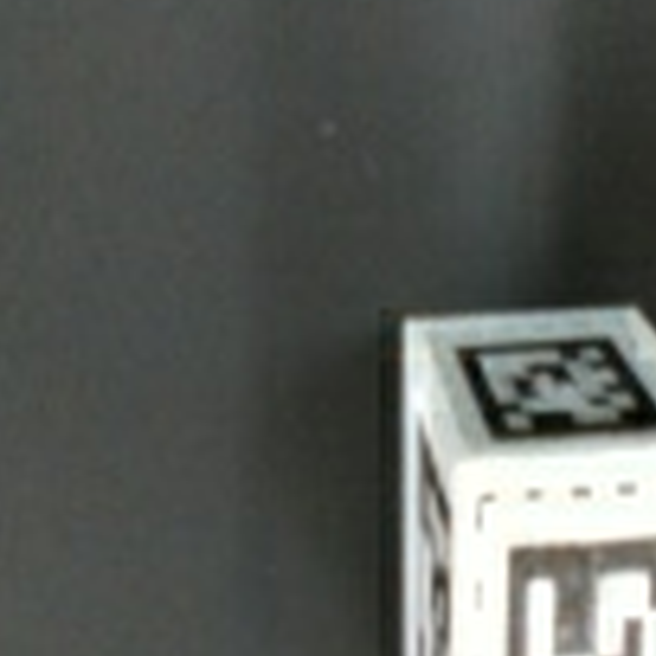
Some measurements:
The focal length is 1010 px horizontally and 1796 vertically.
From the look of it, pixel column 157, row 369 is 0.126 meters from the camera.
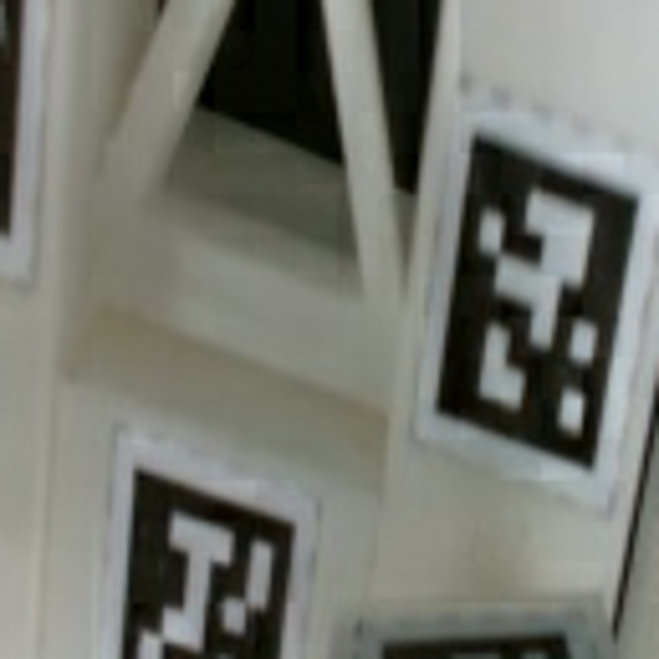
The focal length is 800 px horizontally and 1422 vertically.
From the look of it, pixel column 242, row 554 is 0.106 meters from the camera.
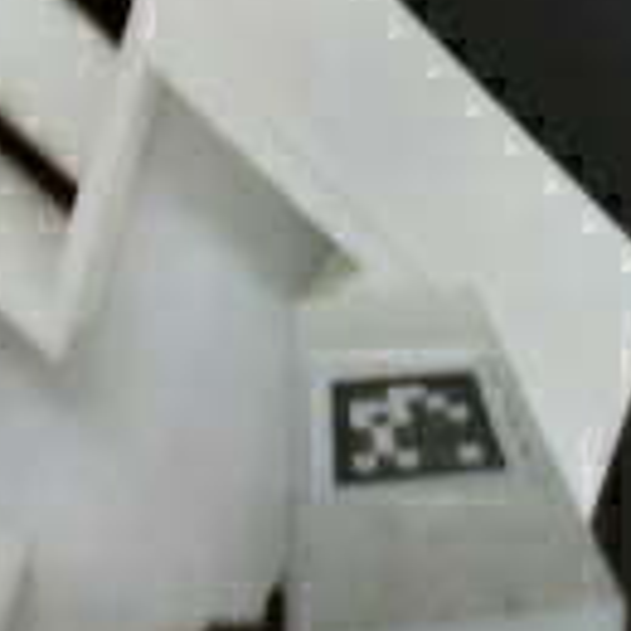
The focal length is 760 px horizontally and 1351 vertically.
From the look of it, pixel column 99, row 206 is 0.135 meters from the camera.
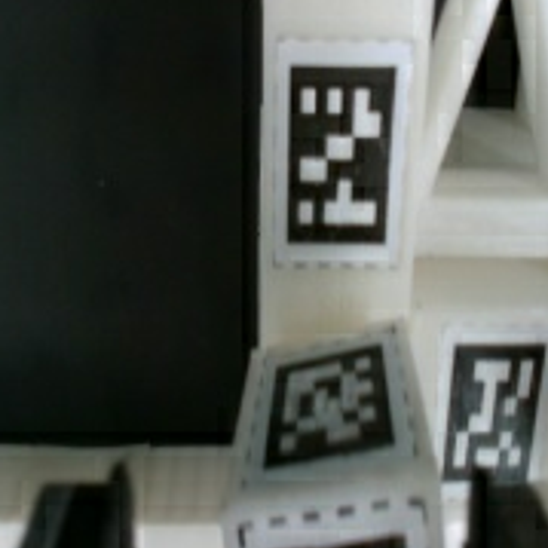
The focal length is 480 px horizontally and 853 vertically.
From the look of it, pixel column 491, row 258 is 0.106 meters from the camera.
